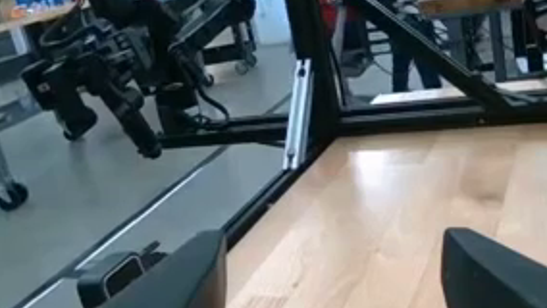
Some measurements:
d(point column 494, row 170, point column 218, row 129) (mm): 437
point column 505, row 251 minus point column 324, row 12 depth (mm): -757
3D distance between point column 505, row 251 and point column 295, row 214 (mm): 556
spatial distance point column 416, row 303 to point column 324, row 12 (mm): 506
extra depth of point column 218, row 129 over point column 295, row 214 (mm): 294
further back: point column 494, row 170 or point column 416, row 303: point column 494, row 170
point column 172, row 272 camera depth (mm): 88
